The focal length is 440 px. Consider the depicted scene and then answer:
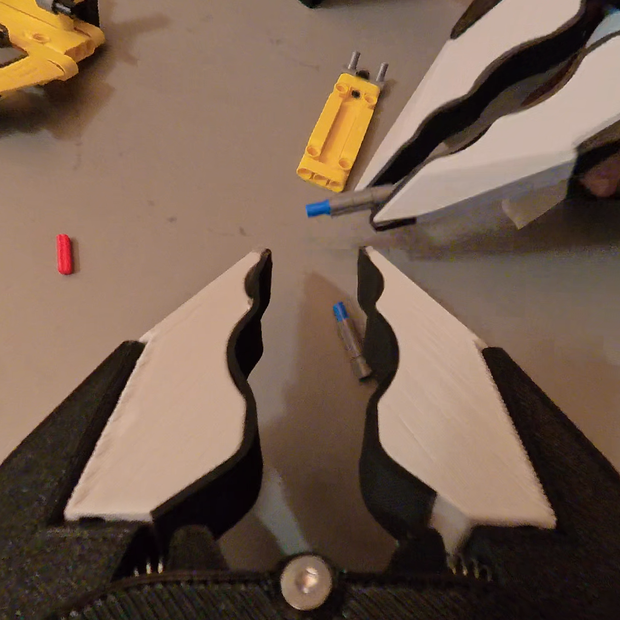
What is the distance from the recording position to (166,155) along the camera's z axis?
0.20 meters

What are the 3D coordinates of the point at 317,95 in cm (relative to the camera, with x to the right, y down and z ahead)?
(0.4, -11.6, 23.3)

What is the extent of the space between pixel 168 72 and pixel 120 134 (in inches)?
1.84

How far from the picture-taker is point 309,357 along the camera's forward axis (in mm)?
175

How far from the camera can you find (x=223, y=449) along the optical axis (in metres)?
0.07

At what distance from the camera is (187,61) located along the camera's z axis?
0.736 feet

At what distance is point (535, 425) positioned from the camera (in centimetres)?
7.7

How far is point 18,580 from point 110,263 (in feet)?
0.44

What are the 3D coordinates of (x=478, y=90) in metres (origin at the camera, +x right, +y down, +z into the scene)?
(0.057, -0.075, 0.147)

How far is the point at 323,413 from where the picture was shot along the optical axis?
0.548 feet

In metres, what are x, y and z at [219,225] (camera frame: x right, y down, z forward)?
(-0.039, -0.037, 0.190)

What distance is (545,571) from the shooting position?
57 millimetres

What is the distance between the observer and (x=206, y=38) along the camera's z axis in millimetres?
233

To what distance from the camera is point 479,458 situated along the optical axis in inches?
2.82
